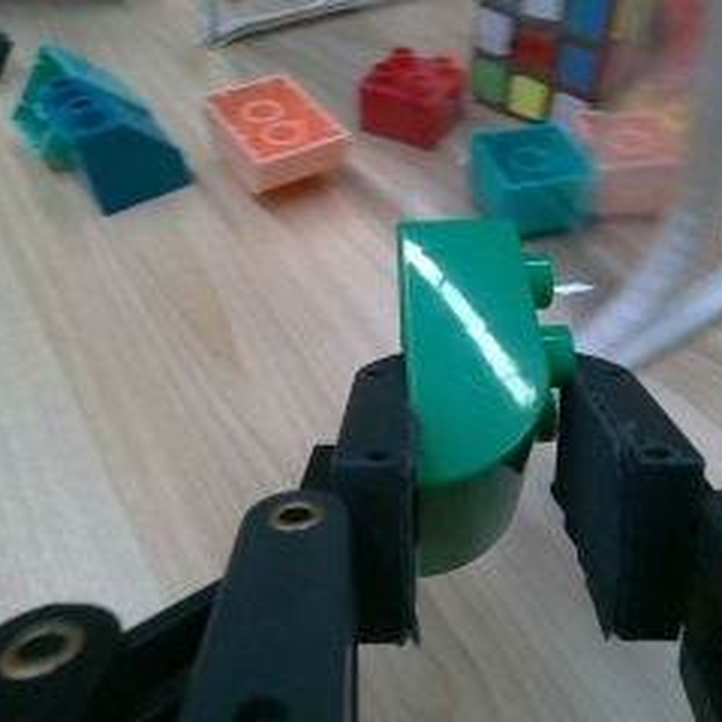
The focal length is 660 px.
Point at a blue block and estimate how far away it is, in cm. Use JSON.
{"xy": [530, 182], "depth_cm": 20.6}
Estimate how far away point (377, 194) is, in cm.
22.8
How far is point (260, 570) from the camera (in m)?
0.060
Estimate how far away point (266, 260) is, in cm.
20.5
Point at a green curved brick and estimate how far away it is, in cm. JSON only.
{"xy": [485, 362], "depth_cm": 9.2}
